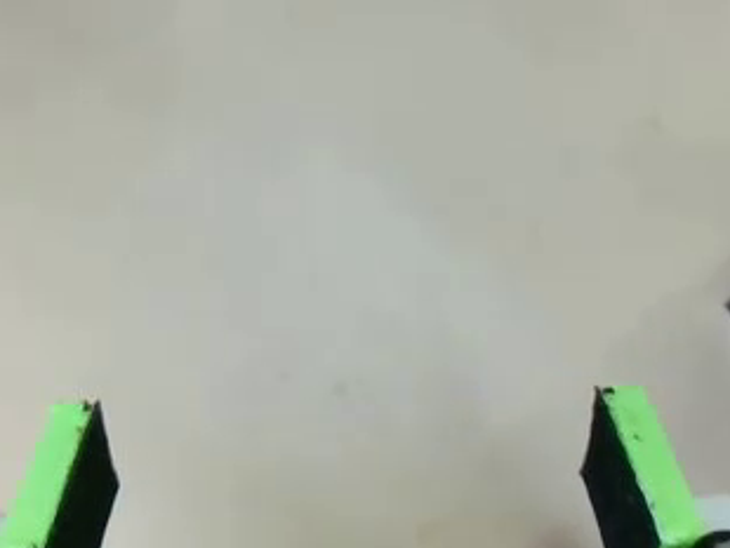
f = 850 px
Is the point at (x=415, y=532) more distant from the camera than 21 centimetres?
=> Yes.
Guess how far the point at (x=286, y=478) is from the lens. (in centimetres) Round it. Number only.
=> 40
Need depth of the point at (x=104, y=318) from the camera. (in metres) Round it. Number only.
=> 0.41
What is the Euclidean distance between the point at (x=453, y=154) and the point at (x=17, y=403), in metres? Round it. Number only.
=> 0.25
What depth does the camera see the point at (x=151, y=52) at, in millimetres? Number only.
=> 437
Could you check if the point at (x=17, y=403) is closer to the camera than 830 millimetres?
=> Yes.
